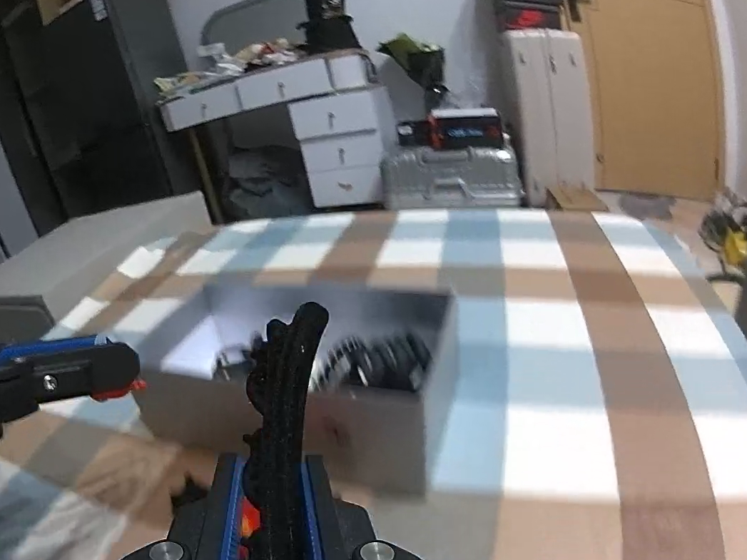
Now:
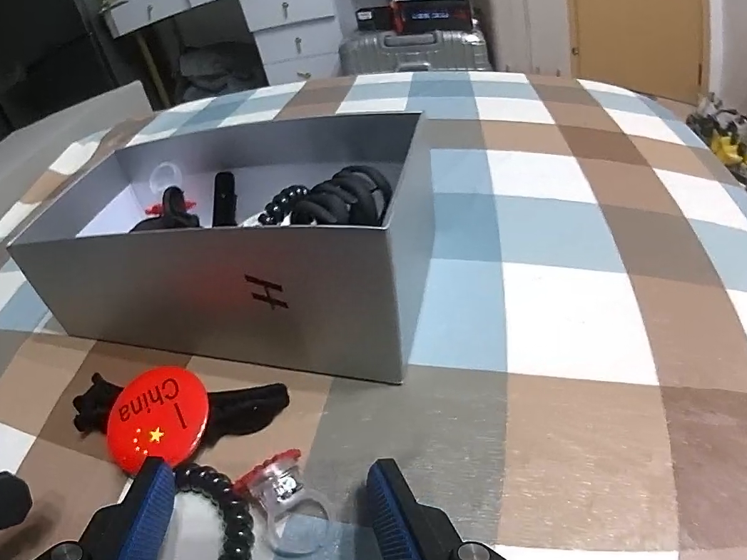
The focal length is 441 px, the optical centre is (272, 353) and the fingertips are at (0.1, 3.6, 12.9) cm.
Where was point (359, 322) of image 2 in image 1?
[398, 457]
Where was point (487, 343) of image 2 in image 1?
[490, 467]
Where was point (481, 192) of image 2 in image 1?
[498, 340]
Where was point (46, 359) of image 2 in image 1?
[134, 455]
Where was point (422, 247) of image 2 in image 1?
[448, 392]
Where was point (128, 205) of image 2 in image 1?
[210, 335]
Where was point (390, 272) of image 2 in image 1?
[423, 424]
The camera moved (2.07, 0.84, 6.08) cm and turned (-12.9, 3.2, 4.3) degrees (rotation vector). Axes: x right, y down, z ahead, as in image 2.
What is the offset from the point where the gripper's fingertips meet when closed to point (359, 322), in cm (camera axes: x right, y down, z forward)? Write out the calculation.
In image 1: (398, 457)
Lens distortion: too large to triangulate
Depth ≈ 13.5 cm
Right of the camera = (x - centre x) × depth / focal length = (359 - 272) × 13.5 / 441 = 2.7 cm
Down from the camera = (y - centre y) × depth / focal length = (322 - 353) × 13.5 / 441 = -0.9 cm
From the fingertips = (right, down, depth) - fingertips = (2.7, -0.9, 13.5) - (0.1, 3.6, 12.9) = (2.6, -4.5, 0.6) cm
If I closed now, would that point be between the fingertips? no
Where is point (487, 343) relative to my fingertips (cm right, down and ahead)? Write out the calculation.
In image 1: (490, 467)
Lens distortion: too large to triangulate
Depth ≈ 15.2 cm
Right of the camera ≈ 8.1 cm
Down from the camera ≈ -0.4 cm
From the fingertips = (right, down, depth) - fingertips = (8.1, -0.4, 15.2) - (0.1, 3.6, 12.9) = (8.0, -4.0, 2.3) cm
If I closed now, would that point be between the fingertips? no
